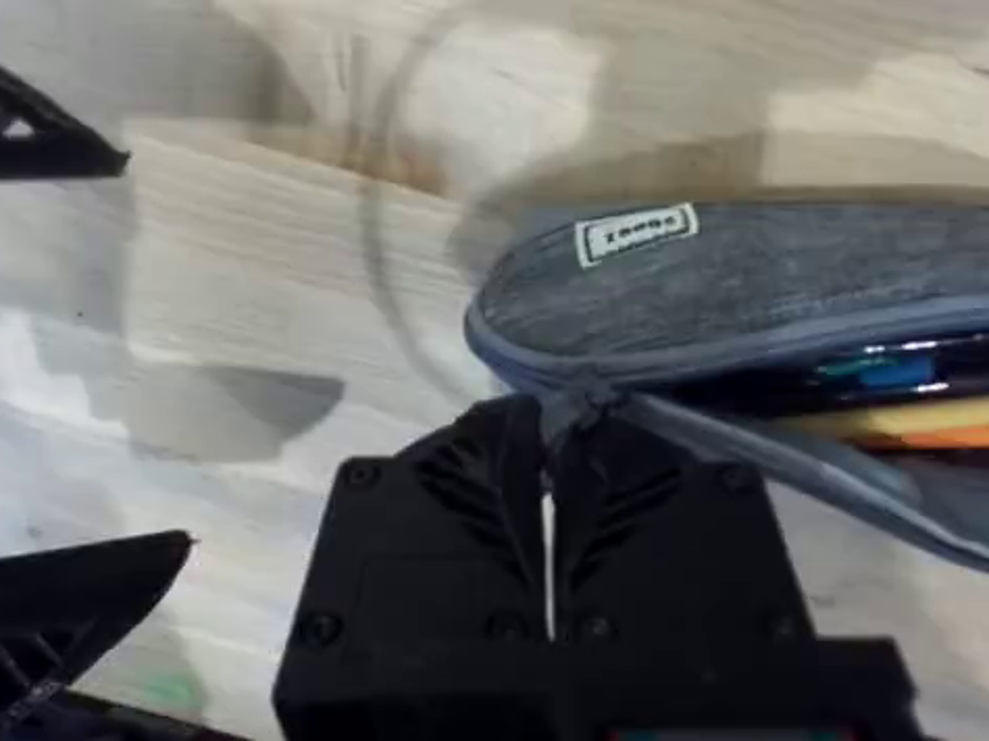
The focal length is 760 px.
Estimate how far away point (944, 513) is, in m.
0.221
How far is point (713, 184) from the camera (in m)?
0.270
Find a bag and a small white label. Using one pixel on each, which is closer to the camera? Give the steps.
Bag: pixel (644, 298), depth ≈ 21.3 cm
Small white label: pixel (611, 236), depth ≈ 23.7 cm
Comparison: 21.3 < 23.7
Closer: bag
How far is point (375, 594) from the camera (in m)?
0.138
